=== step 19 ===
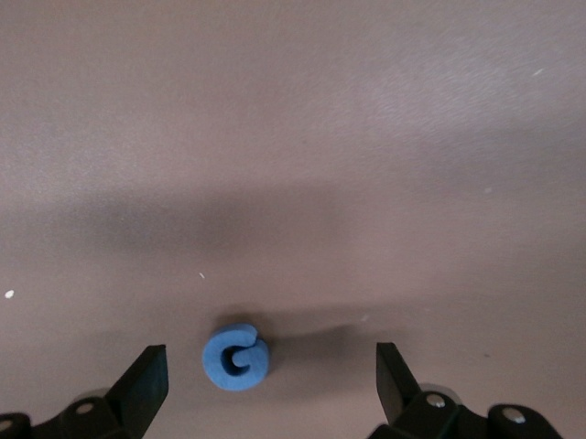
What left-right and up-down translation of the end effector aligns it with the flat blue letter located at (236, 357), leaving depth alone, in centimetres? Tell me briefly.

Roughly 1.8 cm to the left and 0.6 cm down.

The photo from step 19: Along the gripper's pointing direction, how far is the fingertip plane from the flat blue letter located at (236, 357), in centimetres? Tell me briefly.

Approximately 0.5 cm.

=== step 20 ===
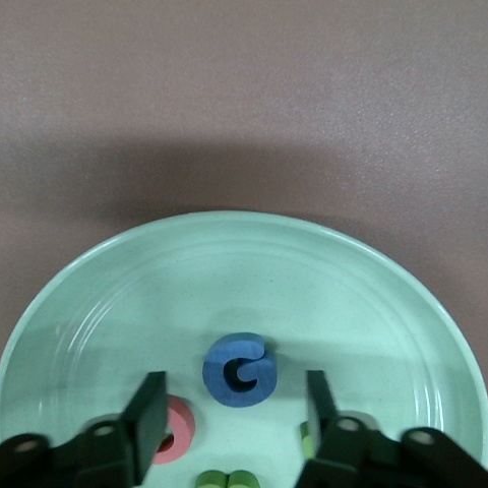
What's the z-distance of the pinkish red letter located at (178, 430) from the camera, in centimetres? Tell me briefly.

Maybe 17.3 cm.

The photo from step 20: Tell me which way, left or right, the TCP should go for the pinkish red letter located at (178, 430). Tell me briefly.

Left, as far as I can tell.

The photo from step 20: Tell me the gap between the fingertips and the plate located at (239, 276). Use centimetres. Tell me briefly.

4.7 cm.

